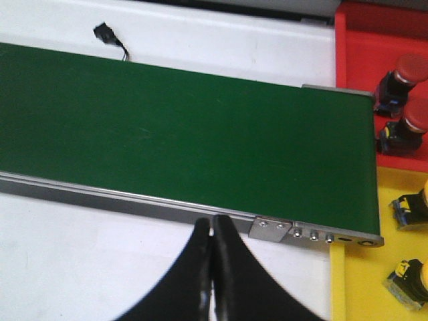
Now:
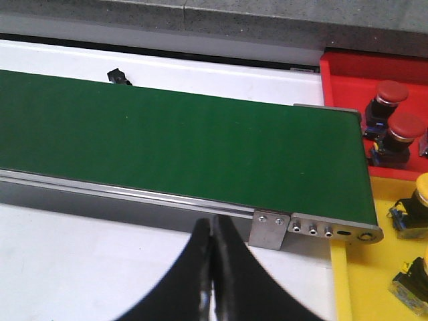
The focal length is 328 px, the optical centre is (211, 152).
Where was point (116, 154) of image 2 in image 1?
[110, 152]
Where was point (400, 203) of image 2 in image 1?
[404, 199]
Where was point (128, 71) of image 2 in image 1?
[116, 26]
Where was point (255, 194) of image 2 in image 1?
[256, 200]
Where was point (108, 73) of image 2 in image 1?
[95, 30]
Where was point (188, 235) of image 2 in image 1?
[189, 225]
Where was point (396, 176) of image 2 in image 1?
[405, 166]
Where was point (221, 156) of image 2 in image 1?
[221, 154]
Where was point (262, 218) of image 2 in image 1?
[263, 224]
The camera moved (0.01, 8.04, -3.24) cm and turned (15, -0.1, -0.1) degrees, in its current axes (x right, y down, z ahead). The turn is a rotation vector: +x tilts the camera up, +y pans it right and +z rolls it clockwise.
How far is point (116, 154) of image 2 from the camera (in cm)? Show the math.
Same point in image 1: (110, 152)
Lens distortion: small
Corrected for the turn = (110, 152) rotated by (-15, 0.1, 0.1) degrees = (107, 240)
Parallax in y = 240 − 154 = 86 px
Pixels from centre = 240 − 152 = 88 px
Depth = (focal length × move down − pixels from centre × move ahead) / parallax = (328 × 8.04 − 88 × (-3.24)) / 86 = (2637.12 − (-285.12)) / 86 = 2922.24 / 86 = 34.0 cm
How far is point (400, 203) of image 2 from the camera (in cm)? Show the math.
Same point in image 1: (404, 199)
Lens distortion: small
Corrected for the turn = (404, 199) rotated by (-15, 0.1, 0.1) degrees = (419, 293)
Parallax in y = 293 − 203 = 90 px
Pixels from centre = 293 − 152 = 141 px
Depth = (focal length × move down − pixels from centre × move ahead) / parallax = (328 × 8.04 − 141 × (-3.24)) / 90 = (2637.12 − (-456.84)) / 90 = 3093.96 / 90 = 34.4 cm
